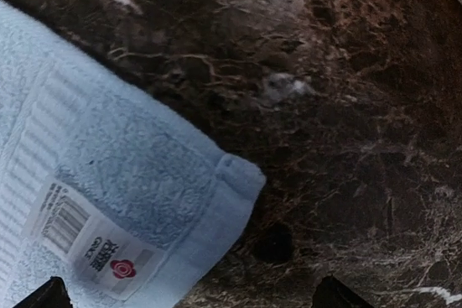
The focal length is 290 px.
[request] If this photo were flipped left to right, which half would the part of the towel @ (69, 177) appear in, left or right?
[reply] right
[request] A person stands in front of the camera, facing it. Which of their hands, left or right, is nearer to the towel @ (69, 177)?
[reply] right
